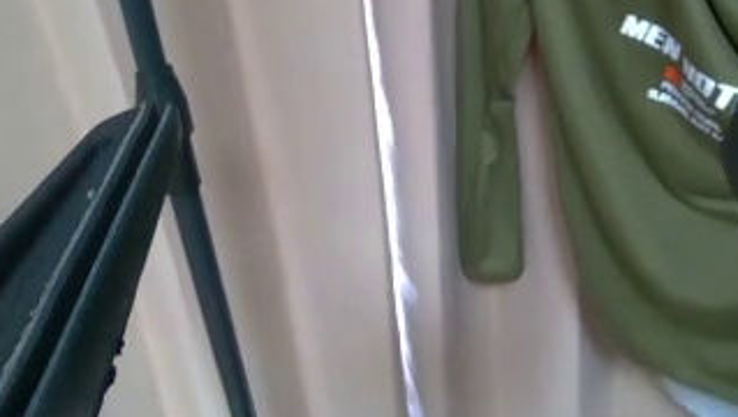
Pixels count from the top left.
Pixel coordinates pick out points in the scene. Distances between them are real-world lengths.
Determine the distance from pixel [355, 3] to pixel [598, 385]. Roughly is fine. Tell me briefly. About 67 centimetres.
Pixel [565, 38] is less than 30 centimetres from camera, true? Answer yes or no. No
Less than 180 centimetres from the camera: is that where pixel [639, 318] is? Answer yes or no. Yes
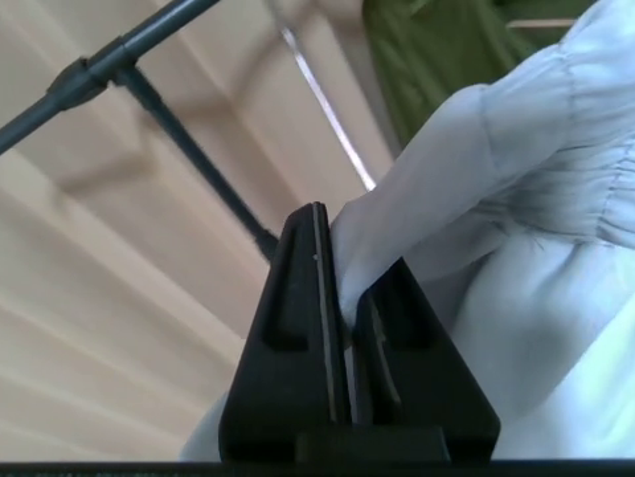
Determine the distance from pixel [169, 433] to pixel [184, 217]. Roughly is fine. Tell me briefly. About 74 centimetres.
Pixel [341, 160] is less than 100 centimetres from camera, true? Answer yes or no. Yes
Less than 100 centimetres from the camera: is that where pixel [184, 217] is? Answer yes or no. Yes
